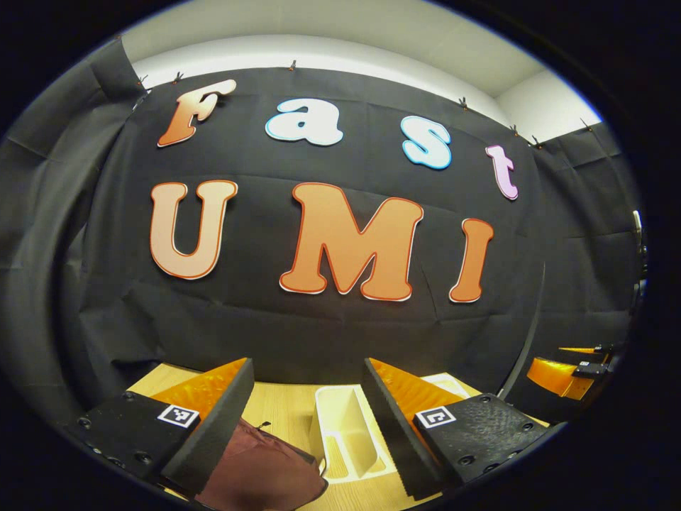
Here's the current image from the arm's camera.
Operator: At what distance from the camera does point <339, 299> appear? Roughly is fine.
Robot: 0.58 m
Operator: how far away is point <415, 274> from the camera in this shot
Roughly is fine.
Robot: 0.62 m
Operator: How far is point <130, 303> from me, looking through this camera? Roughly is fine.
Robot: 0.46 m
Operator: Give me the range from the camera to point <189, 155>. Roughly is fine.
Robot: 0.49 m
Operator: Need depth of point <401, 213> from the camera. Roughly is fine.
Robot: 0.58 m
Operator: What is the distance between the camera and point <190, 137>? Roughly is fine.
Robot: 0.48 m
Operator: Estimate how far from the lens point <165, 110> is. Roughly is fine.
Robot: 0.45 m
